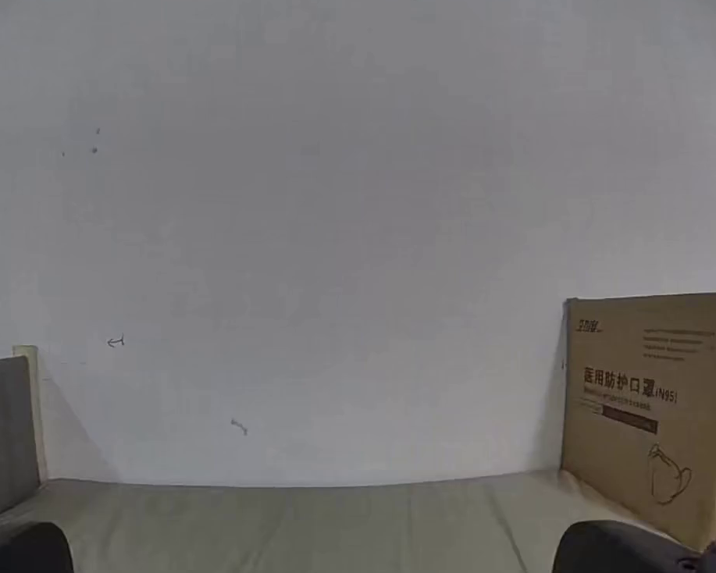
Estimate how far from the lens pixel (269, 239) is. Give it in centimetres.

113.4

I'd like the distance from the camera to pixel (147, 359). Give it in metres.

1.070

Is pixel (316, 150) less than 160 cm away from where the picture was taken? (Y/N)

Y

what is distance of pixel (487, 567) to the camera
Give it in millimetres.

660

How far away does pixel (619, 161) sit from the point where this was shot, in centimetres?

127.6

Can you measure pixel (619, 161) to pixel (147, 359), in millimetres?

1550

